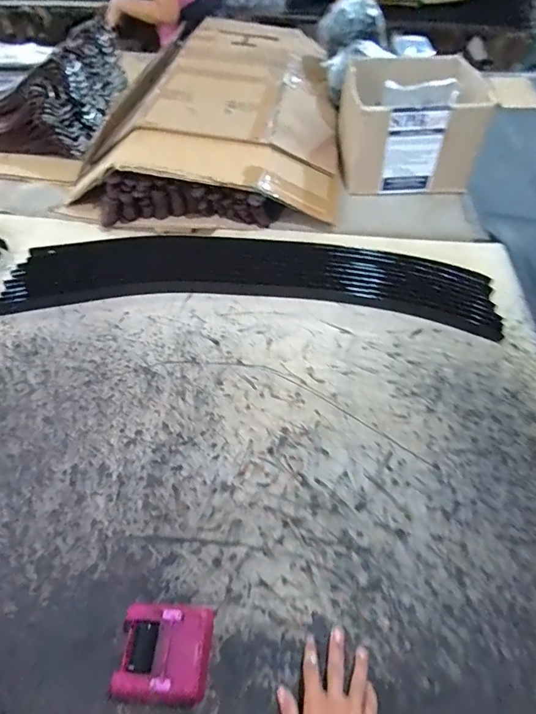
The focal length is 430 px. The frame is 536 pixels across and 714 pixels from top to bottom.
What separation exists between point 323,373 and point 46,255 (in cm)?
72.2

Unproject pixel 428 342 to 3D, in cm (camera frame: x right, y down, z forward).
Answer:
(33.6, -3.1, 88.9)

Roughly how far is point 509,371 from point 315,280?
17.98 inches

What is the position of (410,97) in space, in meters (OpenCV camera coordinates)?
(0.407, -0.739, 1.210)

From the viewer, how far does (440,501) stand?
0.68 meters

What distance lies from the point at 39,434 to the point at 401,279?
828mm

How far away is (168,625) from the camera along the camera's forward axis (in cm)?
55.5

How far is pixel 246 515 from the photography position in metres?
0.67

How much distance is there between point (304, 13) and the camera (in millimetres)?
2268

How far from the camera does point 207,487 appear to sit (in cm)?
70.1

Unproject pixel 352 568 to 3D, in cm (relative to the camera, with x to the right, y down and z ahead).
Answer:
(12.4, 31.2, 62.6)

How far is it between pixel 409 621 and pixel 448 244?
852mm

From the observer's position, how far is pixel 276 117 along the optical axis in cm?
127.6

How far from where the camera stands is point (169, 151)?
1.15 m

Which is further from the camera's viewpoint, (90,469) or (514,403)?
(514,403)

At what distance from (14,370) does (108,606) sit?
0.48 m

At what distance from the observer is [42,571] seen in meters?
0.62

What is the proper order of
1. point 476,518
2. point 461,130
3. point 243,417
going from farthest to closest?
point 461,130 → point 243,417 → point 476,518

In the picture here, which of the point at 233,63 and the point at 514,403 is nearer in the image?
the point at 514,403

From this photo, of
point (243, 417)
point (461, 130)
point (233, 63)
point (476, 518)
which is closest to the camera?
point (476, 518)

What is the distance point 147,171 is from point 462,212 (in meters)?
0.83

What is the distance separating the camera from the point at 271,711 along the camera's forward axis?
0.53m

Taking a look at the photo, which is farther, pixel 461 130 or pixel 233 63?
pixel 233 63
